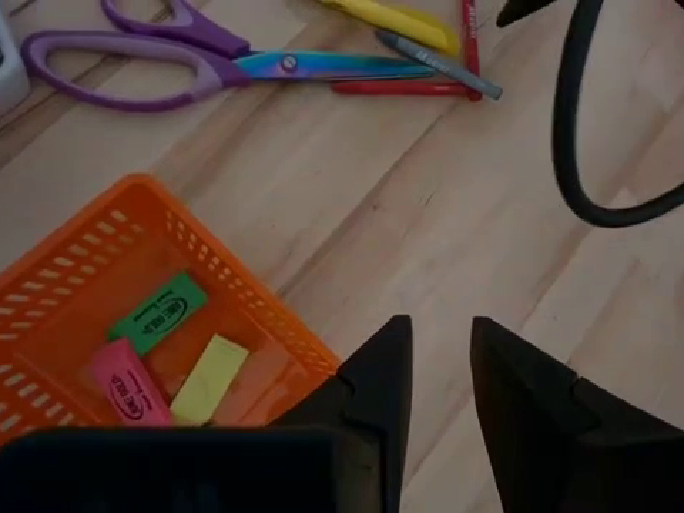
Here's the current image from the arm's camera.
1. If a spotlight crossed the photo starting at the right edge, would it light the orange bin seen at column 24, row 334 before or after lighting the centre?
After.
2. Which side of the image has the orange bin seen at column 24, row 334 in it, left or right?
Left.
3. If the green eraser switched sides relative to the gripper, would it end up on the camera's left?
No.
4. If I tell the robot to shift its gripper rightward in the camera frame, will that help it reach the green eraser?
No.
